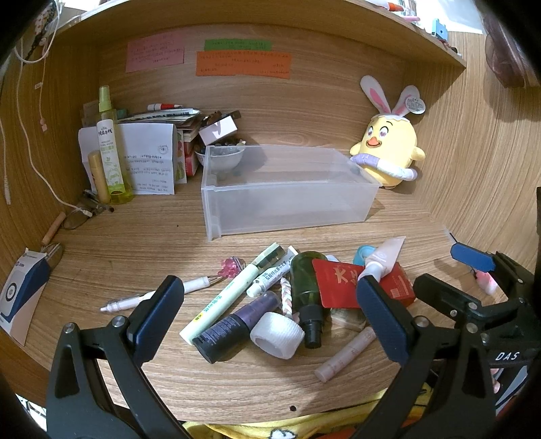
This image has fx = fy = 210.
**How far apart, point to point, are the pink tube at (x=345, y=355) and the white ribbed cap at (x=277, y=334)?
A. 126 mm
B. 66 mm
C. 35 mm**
B

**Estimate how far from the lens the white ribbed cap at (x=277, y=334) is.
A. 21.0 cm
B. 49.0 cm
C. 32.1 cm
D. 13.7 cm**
D

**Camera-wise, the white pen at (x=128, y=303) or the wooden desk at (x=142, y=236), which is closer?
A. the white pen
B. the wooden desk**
A

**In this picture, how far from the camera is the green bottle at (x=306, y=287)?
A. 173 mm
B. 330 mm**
A

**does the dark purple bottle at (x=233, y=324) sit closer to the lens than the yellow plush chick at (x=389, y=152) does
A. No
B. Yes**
B

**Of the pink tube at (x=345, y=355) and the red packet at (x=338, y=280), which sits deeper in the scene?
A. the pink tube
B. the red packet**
B

